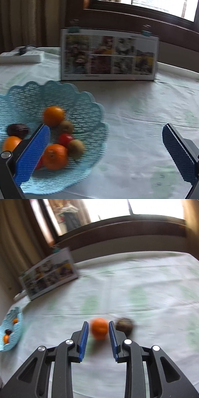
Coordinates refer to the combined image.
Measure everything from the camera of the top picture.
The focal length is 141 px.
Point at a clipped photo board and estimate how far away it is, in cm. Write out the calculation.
Position in the image: (110, 55)
Edges: (108, 80), (110, 30)
Size in the image = sqrt((110 - 108)^2 + (80 - 30)^2) = 50 px
Real size ≈ 14.0 cm
Depth = focal length * real size / size in the image = 141 * 14.0 / 50 = 39.5 cm
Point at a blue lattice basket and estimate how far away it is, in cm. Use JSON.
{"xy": [26, 94], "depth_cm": 25.2}
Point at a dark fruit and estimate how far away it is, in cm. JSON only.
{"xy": [18, 129], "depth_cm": 18.1}
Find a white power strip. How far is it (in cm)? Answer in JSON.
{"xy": [22, 57], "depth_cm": 43.1}
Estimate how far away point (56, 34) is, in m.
0.746
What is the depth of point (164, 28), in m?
0.696
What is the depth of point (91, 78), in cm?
39.1
